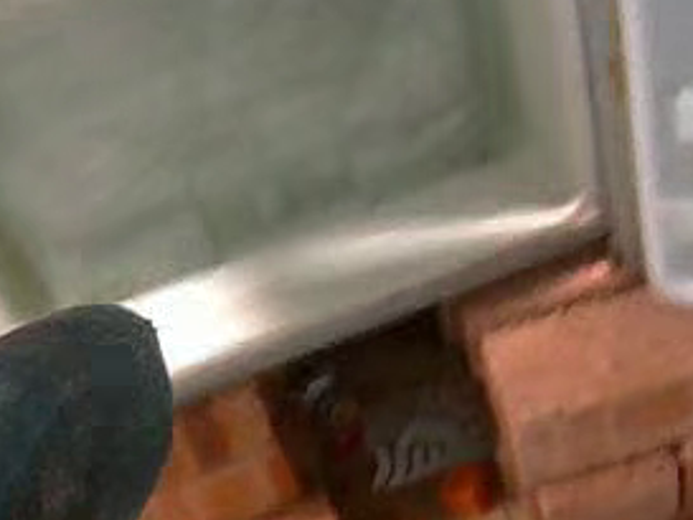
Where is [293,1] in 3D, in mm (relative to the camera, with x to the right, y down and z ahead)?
(-32, -160, 647)

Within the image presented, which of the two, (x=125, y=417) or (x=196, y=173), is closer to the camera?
(x=125, y=417)

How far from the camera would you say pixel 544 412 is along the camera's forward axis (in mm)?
635

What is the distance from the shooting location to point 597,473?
26.12 inches

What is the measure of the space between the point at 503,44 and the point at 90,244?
313 millimetres

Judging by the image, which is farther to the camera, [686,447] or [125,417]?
[686,447]

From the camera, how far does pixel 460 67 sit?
714 millimetres

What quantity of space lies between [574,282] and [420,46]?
19.3 centimetres

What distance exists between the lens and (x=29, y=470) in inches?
2.80

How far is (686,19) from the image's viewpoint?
18.17 inches

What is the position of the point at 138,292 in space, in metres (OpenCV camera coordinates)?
(-0.145, 0.024, 0.734)

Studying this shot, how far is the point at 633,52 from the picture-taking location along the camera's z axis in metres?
0.462

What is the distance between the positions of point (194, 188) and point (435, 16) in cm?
19.9

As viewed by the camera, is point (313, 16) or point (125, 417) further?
point (313, 16)

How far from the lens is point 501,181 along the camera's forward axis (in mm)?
734

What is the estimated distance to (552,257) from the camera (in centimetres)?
70.6

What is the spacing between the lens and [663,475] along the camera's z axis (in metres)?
0.667

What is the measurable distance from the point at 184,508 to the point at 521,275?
301 millimetres

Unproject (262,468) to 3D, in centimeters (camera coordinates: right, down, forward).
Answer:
(-6.1, 15.5, 76.0)

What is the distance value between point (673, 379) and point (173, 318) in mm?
335

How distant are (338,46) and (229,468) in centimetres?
31.1
